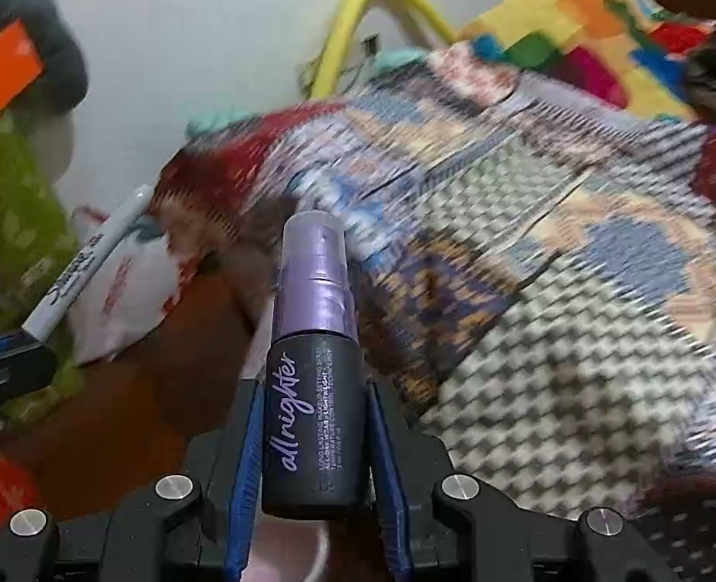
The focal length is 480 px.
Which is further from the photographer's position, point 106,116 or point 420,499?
point 106,116

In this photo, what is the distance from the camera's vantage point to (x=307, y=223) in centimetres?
14.5

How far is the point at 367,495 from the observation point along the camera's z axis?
4.07 inches

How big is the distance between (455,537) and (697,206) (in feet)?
1.918

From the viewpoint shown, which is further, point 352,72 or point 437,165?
point 352,72

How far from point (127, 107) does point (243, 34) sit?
360 mm

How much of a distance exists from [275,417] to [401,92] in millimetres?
674

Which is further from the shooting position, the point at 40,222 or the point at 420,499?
the point at 40,222

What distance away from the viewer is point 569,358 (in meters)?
0.365

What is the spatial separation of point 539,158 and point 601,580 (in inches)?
22.82

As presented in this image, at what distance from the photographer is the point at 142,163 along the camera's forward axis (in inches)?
44.49

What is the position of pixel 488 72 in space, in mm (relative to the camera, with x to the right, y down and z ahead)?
(249, -397, 800)

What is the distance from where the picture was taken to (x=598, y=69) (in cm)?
69.1

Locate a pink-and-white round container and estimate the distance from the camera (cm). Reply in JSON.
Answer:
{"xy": [272, 573], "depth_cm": 64.1}

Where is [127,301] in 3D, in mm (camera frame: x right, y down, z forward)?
(-482, 23, 927)

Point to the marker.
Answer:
(85, 261)

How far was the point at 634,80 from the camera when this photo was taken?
2.193 feet

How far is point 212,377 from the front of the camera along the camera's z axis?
0.918m

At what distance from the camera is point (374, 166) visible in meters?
0.497
